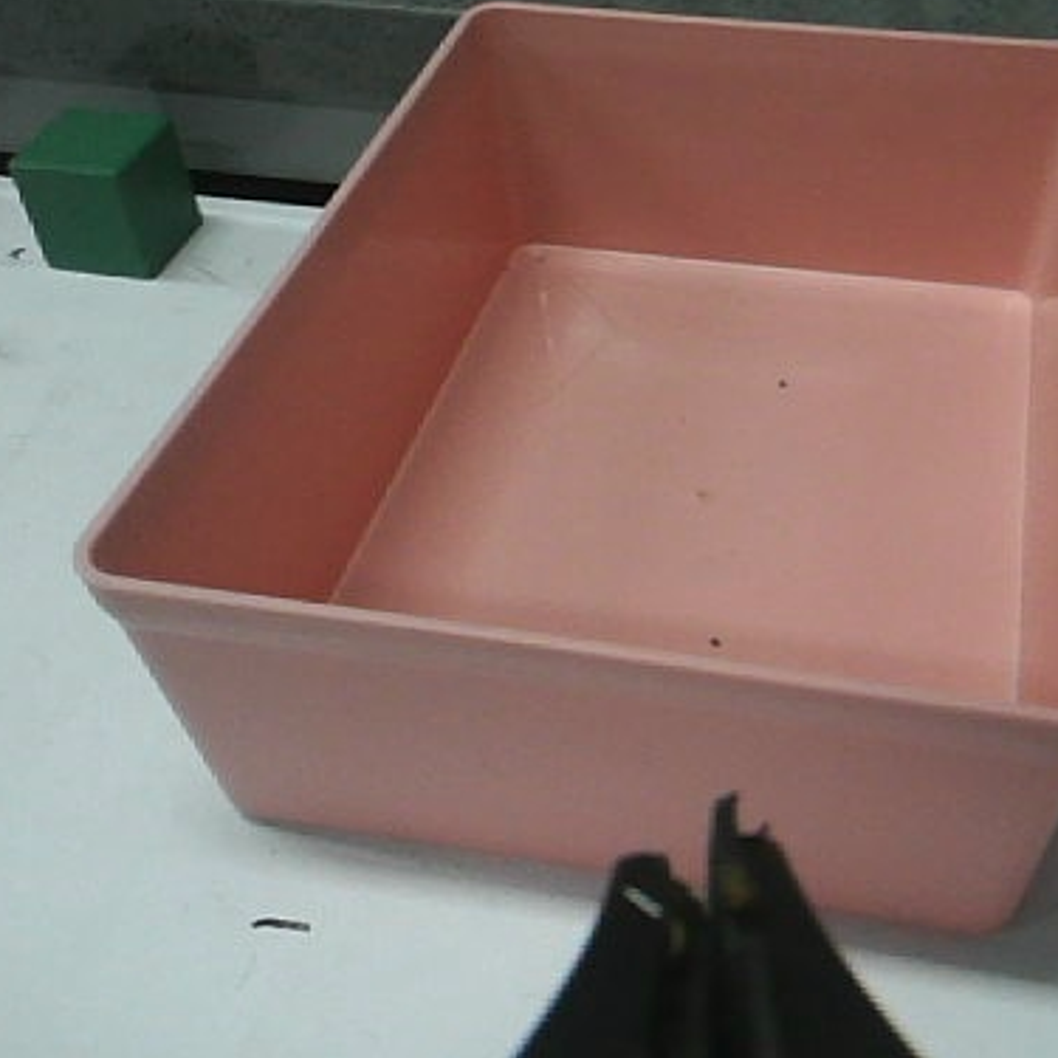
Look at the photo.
* **gripper opening for the green cube:** 65 mm
